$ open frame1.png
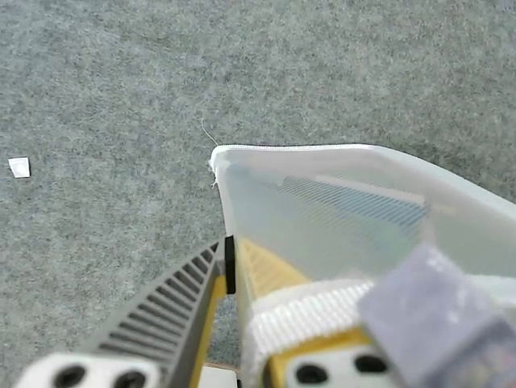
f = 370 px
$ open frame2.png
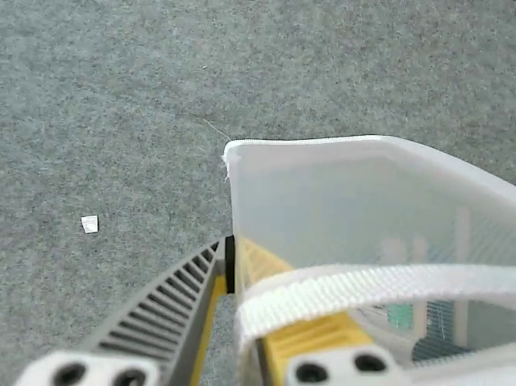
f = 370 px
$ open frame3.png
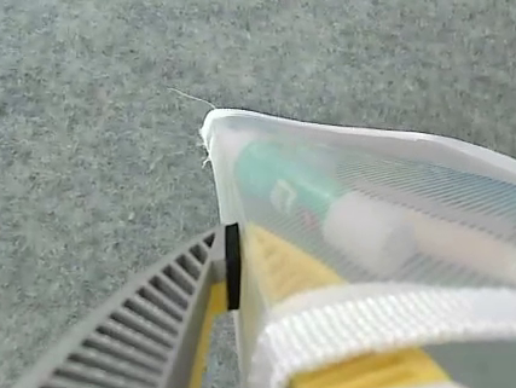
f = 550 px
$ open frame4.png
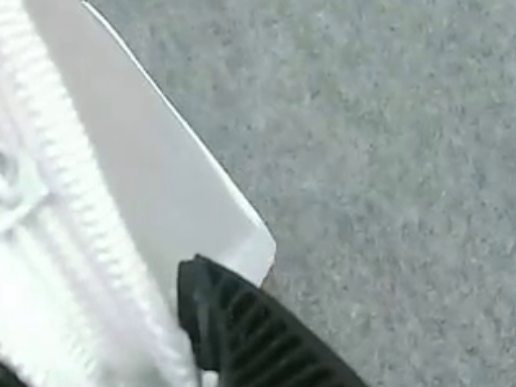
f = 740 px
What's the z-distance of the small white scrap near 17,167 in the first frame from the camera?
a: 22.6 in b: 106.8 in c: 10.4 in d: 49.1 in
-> c: 10.4 in
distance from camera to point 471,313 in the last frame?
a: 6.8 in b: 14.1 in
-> b: 14.1 in
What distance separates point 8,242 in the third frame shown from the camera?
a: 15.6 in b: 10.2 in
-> b: 10.2 in
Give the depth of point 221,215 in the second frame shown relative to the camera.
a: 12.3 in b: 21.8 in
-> a: 12.3 in
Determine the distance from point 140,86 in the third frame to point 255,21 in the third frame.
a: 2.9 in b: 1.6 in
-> a: 2.9 in
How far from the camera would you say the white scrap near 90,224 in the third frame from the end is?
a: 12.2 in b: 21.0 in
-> a: 12.2 in
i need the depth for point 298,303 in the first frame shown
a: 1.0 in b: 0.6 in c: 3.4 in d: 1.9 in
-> c: 3.4 in
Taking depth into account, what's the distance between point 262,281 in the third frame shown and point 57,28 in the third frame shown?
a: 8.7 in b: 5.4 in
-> a: 8.7 in
